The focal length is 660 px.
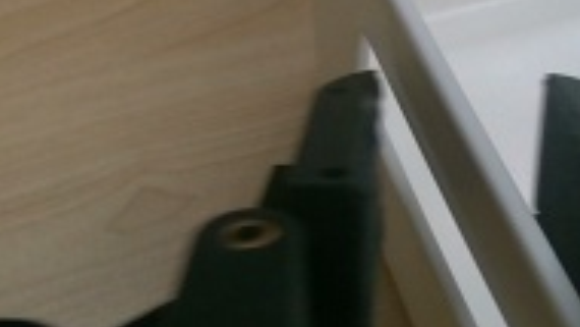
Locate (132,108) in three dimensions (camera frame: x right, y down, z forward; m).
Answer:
(-0.042, -0.016, 0.192)

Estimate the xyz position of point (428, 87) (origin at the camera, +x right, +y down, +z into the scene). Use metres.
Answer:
(0.019, -0.010, 0.088)

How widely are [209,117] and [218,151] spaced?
11mm

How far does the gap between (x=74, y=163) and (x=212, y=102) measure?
0.127 feet

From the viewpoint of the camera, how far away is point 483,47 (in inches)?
7.82

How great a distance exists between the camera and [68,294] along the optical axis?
16.8 cm

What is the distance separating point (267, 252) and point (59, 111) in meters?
0.14

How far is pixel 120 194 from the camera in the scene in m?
0.18

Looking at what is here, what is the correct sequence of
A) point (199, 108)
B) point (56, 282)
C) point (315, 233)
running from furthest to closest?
point (199, 108) > point (56, 282) > point (315, 233)

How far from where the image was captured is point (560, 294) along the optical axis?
0.07m

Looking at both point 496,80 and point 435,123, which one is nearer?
point 435,123

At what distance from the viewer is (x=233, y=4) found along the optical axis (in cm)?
21.0

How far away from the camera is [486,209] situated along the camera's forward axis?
0.265ft

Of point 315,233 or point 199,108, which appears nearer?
point 315,233

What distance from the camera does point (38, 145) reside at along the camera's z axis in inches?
7.41

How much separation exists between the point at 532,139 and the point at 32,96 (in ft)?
0.46

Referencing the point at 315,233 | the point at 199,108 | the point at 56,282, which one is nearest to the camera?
the point at 315,233

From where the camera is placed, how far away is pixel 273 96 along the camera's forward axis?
0.19 m

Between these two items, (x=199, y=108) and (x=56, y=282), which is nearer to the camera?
(x=56, y=282)

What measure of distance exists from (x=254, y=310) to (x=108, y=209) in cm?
12.3

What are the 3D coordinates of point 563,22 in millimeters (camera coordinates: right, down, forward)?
(89, -45, 202)

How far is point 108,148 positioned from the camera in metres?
0.19

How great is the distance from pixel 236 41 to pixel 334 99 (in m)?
0.11
